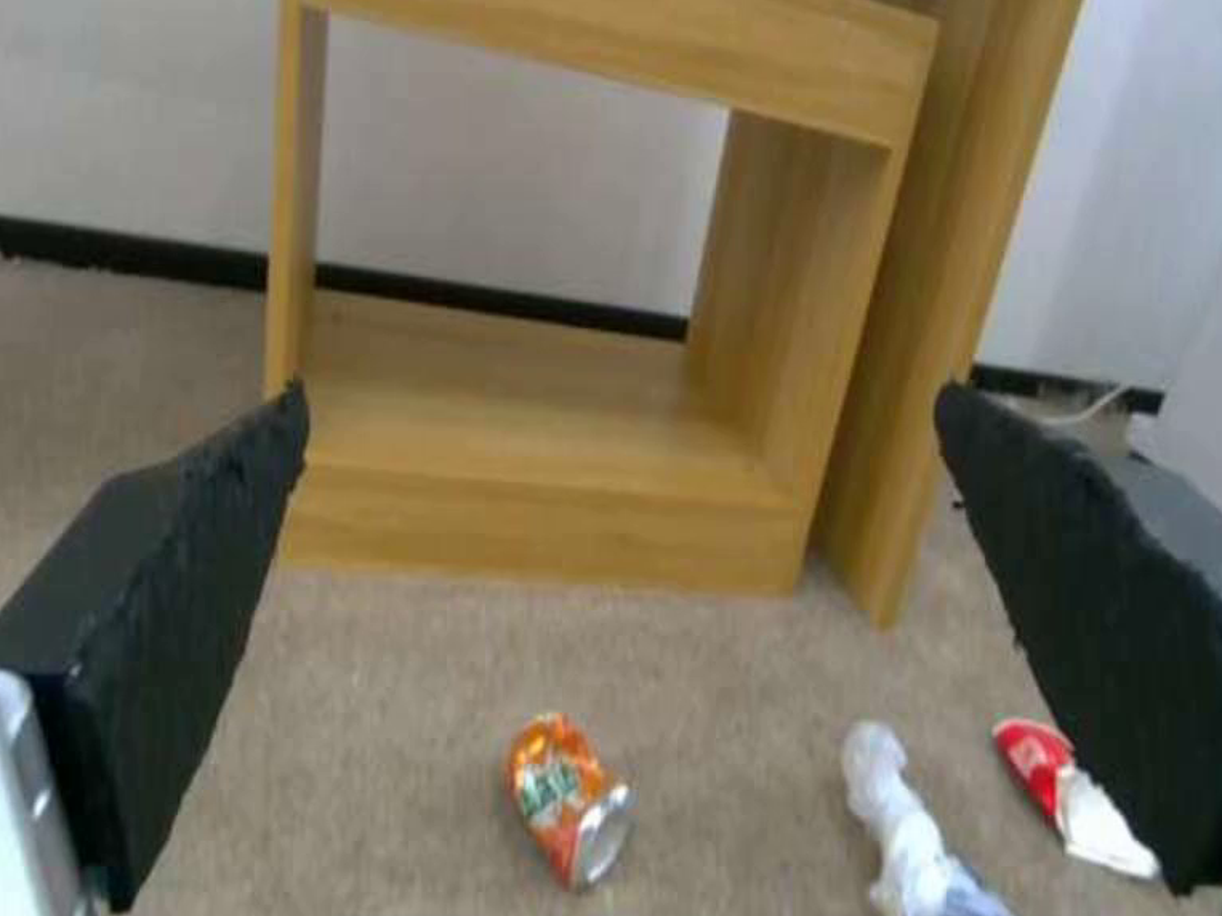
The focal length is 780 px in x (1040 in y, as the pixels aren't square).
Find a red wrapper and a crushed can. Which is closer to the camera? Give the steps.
Red wrapper: pixel (1059, 795), depth: about 67.5 cm
Crushed can: pixel (572, 817), depth: about 55.3 cm
Depths: 55.3 < 67.5
Answer: crushed can
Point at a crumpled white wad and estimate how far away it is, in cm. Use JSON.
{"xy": [897, 827], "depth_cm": 58.5}
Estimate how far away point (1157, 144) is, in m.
1.549
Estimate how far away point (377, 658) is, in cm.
68.3
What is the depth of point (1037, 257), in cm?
156.8
